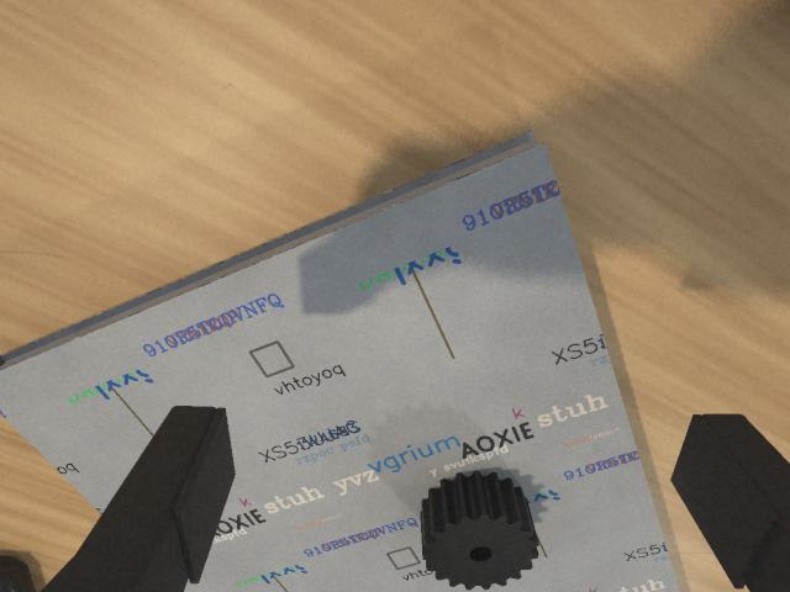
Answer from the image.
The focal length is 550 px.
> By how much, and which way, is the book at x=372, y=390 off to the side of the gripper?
I'd say 17 mm to the left.
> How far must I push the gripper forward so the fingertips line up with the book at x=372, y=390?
The book at x=372, y=390: 47 mm.
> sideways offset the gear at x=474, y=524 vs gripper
11 mm to the right or so.
